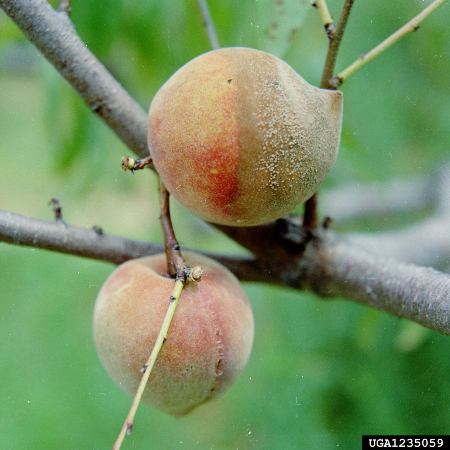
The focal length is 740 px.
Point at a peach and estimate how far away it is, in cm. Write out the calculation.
Position in the image: (243, 136)
Edges: (148, 130), (339, 142)
Span in the image = √((339 - 148)² + (142 - 130)²) = 191 px
Actual span ≈ 6.0 cm
Distance from the camera = focal length · actual span / span in the image = 740 · 6.0 / 191 = 23.2 cm
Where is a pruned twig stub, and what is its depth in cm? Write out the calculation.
Position in the image: (135, 163)
Edges: (120, 164), (152, 161)
Span in the image = √((152 - 120)² + (164 - 161)²) = 32 px
Actual span ≈ 1.1 cm
Distance from the camera = focal length · actual span / span in the image = 740 · 1.1 / 32 = 25.4 cm
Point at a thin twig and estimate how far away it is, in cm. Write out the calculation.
Position in the image: (169, 236)
Edges: (160, 179), (178, 276)
Span in the image = √((178 - 160)² + (276 - 179)²) = 99 px
Actual span ≈ 3.4 cm
Distance from the camera = focal length · actual span / span in the image = 740 · 3.4 / 99 = 25.4 cm
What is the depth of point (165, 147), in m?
0.24
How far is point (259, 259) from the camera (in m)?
0.31
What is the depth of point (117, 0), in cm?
33.3
